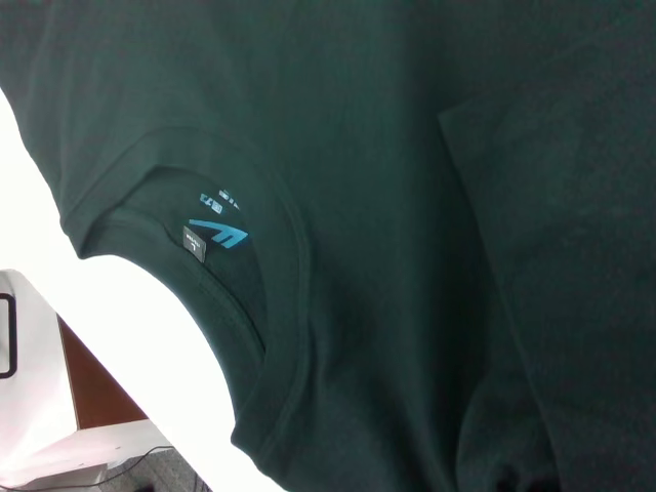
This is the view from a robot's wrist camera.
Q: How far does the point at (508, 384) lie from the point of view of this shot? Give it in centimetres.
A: 23.2 cm
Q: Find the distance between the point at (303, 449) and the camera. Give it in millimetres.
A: 270 mm
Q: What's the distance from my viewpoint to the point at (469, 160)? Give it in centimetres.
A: 23.9 cm
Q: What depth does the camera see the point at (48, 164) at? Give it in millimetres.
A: 407 mm
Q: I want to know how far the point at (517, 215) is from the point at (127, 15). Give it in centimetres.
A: 26.3 cm
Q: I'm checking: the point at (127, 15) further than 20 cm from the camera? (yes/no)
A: Yes
